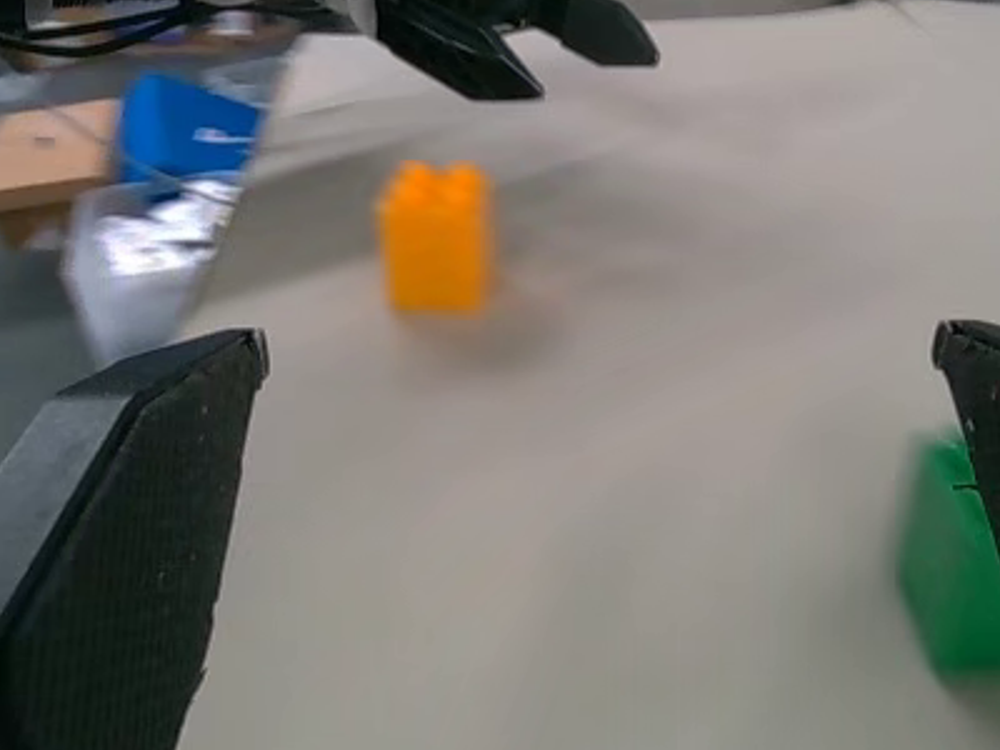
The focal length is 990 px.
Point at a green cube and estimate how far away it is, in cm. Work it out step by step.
Pixel: (951, 573)
Edges: (912, 451), (982, 671)
Apparent size = sqrt((982 - 912)^2 + (671 - 451)^2) = 231 px
Real size ≈ 4.5 cm
Distance = focal length * real size / apparent size = 990 * 4.5 / 231 = 19.3 cm
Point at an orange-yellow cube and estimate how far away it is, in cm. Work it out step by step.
Pixel: (433, 206)
Edges: (435, 168), (435, 311)
Apparent size = 311 - 168 = 143 px
Real size ≈ 4.7 cm
Distance = focal length * real size / apparent size = 990 * 4.7 / 143 = 32.5 cm
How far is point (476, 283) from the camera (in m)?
0.323
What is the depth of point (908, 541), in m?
0.214
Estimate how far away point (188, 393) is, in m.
0.083
